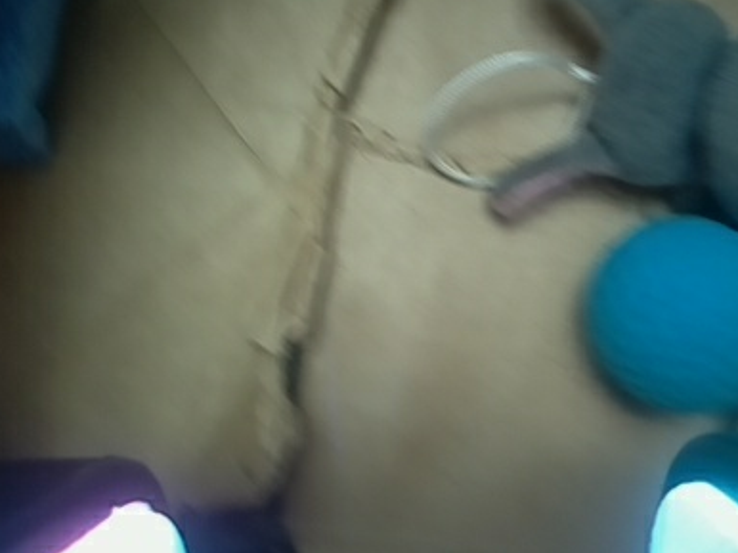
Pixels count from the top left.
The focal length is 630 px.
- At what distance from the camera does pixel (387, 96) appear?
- 15.2 cm
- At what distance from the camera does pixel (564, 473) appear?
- 14.7 cm
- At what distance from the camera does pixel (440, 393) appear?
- 14.9 cm
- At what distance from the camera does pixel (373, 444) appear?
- 14.9 cm
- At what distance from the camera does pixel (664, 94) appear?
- 12.5 cm
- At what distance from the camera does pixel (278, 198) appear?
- 15.1 cm
